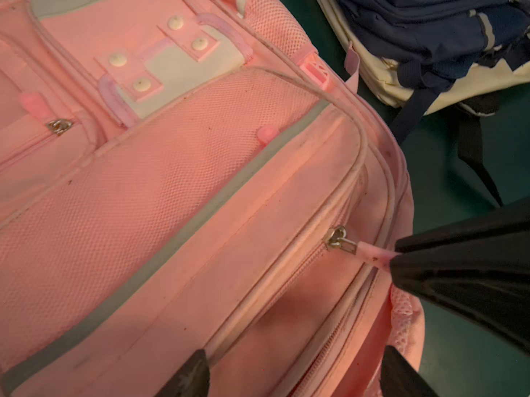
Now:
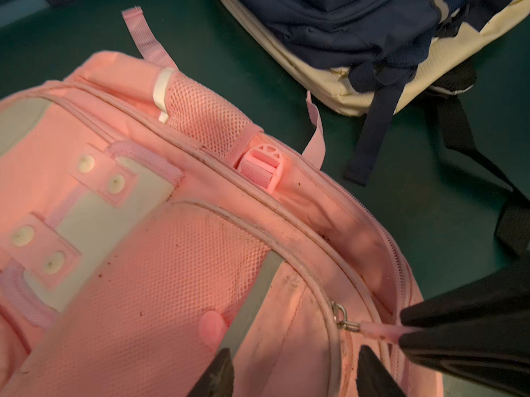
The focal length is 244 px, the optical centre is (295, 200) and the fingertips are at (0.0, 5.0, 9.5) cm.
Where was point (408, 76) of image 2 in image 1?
[445, 86]
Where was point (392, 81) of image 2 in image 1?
[432, 85]
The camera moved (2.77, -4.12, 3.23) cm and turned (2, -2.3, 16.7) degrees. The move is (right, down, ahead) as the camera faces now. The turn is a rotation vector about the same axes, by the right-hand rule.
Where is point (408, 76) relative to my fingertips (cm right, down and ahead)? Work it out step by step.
Match in image 1: (445, 86)
Lens distortion: small
Without the rotation = (445, 86) rotated by (-2, 2.3, -16.7) degrees = (417, 54)
Parallax in y = 54 − 76 = -22 px
Pixels from centre = 54 − 200 = -146 px
Depth = (focal length × move down − pixels from centre × move ahead) ÷ parallax = (244 × (-4.12) − (-146) × 3.23) ÷ (-22) = (-1005.28 − (-471.58)) ÷ (-22) = -533.7 ÷ (-22) = 24.3 cm
Right of the camera ≈ 11.3 cm
Down from the camera ≈ -11.7 cm
Offset = (right, down, depth) − fingertips = (11.3, -11.7, 24.3) − (0.0, 5.0, 9.5) = (11.3, -16.7, 14.8) cm
Would closing now pinch that exact spot? no
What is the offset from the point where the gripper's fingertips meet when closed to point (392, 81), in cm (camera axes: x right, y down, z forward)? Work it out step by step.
Match in image 1: (432, 85)
Lens distortion: small
Without the rotation = (432, 85) rotated by (-2, 2.3, -16.7) degrees = (404, 57)
Parallax in y = 57 − 81 = -24 px
Pixels from centre = 57 − 200 = -143 px
Depth = (focal length × move down − pixels from centre × move ahead) ÷ parallax = (244 × (-4.12) − (-143) × 3.23) ÷ (-24) = (-1005.28 − (-461.89)) ÷ (-24) = -543.39 ÷ (-24) = 22.6 cm
Right of the camera ≈ 9.0 cm
Down from the camera ≈ -10.4 cm
Offset = (right, down, depth) − fingertips = (9.0, -10.4, 22.6) − (0.0, 5.0, 9.5) = (9.0, -15.4, 13.1) cm
Would closing now pinch that exact spot? no
